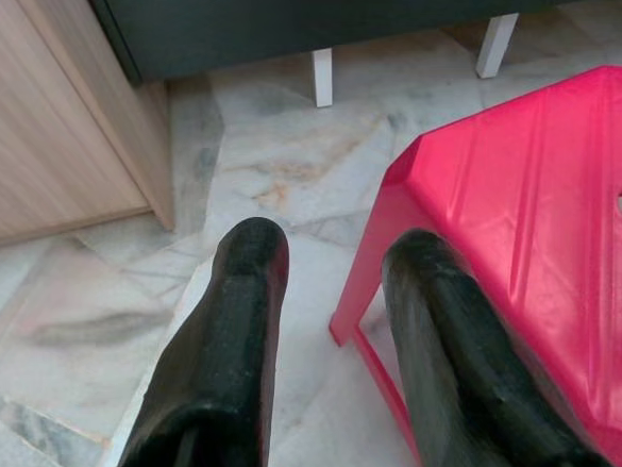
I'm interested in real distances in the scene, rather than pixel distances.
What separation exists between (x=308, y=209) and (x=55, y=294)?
1.635 feet

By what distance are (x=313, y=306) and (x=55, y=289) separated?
48.0 cm

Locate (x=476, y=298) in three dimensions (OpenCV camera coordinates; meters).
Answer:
(0.026, 0.010, 0.068)

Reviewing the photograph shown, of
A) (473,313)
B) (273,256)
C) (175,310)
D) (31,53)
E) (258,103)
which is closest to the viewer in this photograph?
(473,313)

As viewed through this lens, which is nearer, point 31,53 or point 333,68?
point 31,53

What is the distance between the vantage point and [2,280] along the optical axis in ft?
2.618

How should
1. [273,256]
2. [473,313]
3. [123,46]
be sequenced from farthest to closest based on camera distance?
[123,46] > [273,256] > [473,313]

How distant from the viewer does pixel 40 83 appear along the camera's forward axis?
1.719ft

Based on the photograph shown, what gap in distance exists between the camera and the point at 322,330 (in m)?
0.718

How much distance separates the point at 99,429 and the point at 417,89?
3.079 ft

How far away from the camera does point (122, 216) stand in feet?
2.611

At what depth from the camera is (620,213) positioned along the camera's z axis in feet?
0.972

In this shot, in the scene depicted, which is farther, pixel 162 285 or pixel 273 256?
pixel 162 285

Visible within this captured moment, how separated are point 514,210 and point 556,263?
4.6cm

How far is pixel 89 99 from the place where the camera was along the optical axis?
560 mm

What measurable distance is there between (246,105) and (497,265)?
85.6 cm

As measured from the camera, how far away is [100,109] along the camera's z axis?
57.9cm

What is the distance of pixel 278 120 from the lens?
3.233 feet

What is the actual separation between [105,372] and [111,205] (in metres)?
0.281

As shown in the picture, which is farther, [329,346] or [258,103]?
[258,103]

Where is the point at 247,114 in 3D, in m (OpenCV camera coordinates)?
(-0.150, -0.279, 1.002)

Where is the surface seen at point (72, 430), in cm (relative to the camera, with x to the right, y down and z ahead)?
(-36.9, 30.5, 65.4)

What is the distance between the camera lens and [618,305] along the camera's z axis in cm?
25.6
